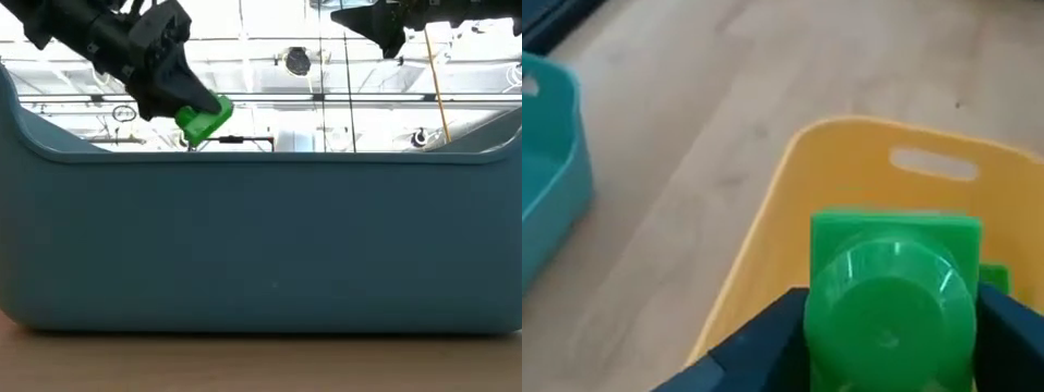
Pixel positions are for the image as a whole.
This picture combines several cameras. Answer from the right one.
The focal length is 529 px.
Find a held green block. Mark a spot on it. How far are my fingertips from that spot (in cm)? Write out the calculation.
Where the fingertips would meet: at (888, 320), depth ≈ 11.0 cm
Held green block: at (888, 313), depth ≈ 8.3 cm
Forward = object depth - fingertip depth = 8.3 - 11.0 = -2.7 cm
Right of the fingertips ≈ -0.2 cm
Down from the fingertips ≈ -0.6 cm
Distance = sqrt(forward^2 + right^2 + down^2) = sqrt((-2.7)^2 + (-0.2)^2 + (-0.6)^2) = 2.8 cm
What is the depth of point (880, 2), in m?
0.499
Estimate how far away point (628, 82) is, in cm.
41.1
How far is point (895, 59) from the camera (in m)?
0.444
